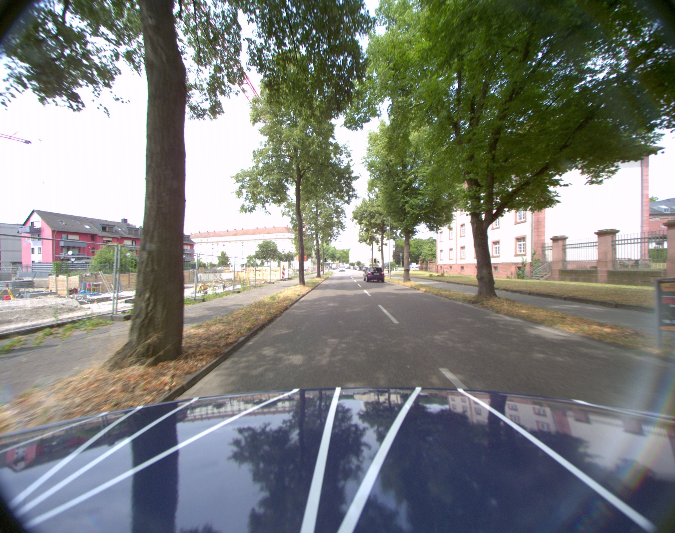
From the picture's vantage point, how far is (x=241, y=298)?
11.7 metres

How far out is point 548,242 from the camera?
2154 cm

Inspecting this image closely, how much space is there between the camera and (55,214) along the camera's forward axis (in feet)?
172

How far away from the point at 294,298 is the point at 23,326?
24070mm

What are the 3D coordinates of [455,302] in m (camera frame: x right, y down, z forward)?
(5.12, 1.47, 10.37)

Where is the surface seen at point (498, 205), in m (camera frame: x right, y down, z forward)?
(6.26, -2.48, 9.31)

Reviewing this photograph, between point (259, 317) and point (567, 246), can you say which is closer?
point (259, 317)

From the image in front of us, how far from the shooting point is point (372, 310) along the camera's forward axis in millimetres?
8946

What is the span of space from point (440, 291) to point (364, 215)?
67.8 feet

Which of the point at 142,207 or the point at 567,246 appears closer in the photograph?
the point at 142,207

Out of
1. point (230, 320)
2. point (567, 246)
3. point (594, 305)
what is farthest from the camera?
point (567, 246)

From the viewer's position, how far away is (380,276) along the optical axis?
22.2m

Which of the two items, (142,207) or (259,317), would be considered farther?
(259,317)

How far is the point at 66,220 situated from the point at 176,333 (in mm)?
76764

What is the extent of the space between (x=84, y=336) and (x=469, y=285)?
19.1 metres

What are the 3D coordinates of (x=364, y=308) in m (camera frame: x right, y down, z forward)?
(1.02, 1.57, 9.45)

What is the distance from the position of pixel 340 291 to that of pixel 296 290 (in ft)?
9.59

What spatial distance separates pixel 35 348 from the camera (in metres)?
4.51

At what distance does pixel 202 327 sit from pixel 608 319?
11.2 metres

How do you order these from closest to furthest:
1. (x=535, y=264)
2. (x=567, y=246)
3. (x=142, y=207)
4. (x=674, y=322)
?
(x=142, y=207)
(x=674, y=322)
(x=567, y=246)
(x=535, y=264)

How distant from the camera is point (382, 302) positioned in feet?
36.0

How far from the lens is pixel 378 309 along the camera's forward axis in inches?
358

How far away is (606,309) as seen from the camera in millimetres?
8116
